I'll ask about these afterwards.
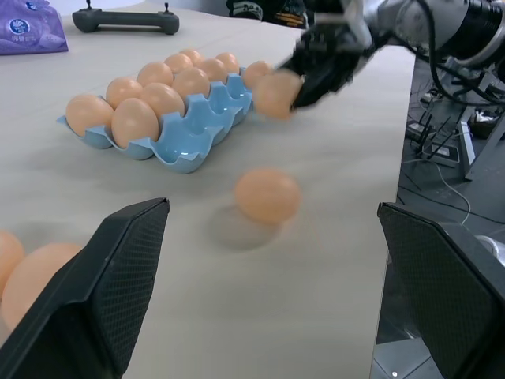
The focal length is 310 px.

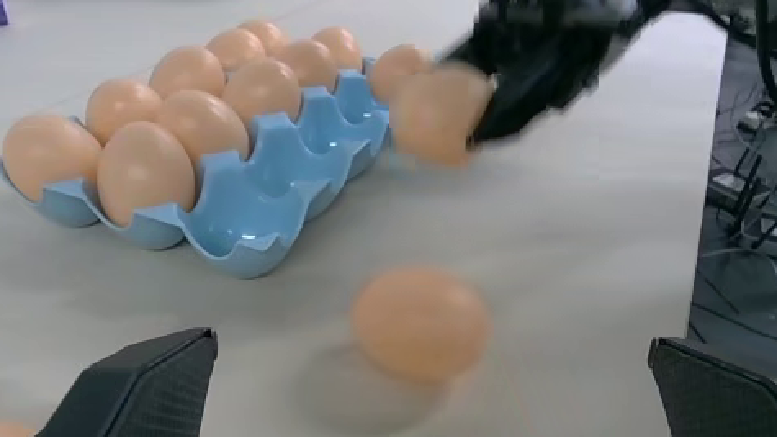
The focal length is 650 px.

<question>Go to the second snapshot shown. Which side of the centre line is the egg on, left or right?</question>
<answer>left</answer>
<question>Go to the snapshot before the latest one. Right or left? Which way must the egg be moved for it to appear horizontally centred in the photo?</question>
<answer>right</answer>
